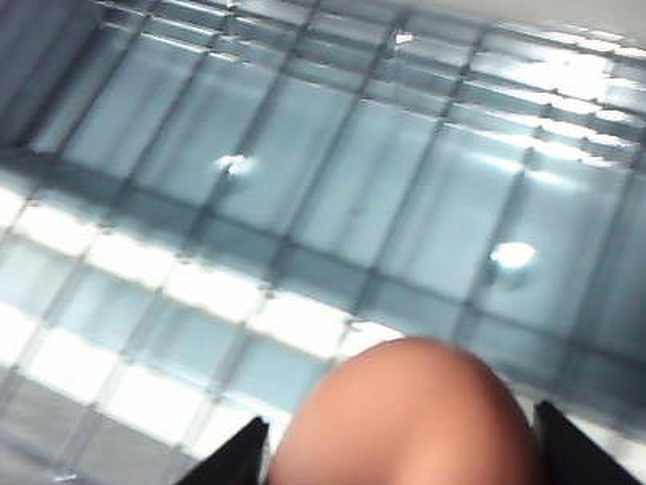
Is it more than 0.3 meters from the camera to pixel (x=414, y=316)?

No.

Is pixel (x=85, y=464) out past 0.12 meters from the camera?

Yes.

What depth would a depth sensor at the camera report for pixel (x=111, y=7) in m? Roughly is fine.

0.29 meters.

